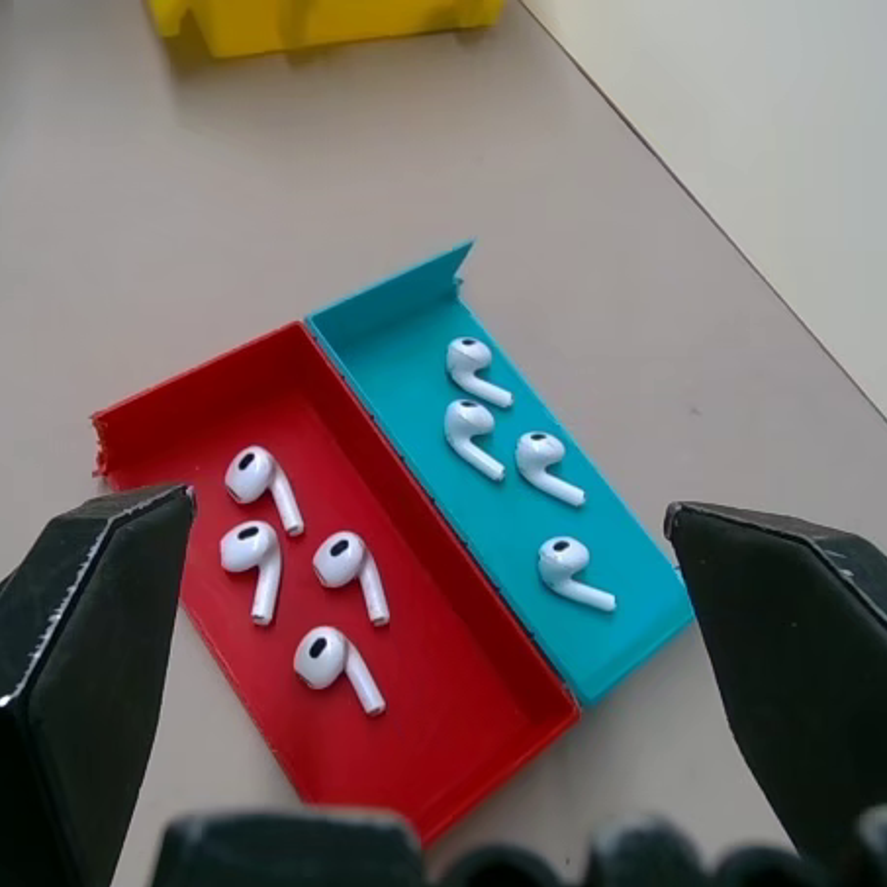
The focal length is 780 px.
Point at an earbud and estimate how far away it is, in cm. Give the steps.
Pixel: (326, 654)
Endpoints: (303, 637), (378, 712)
Apparent span = sqrt((378 - 303)^2 + (712 - 637)^2) = 106 px
Real span: about 2.9 cm
Distance from the camera = focal length * real span / apparent span = 780 * 2.9 / 106 = 21.3 cm
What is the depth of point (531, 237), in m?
0.314
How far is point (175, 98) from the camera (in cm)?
31.0
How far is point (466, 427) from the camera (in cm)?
26.0
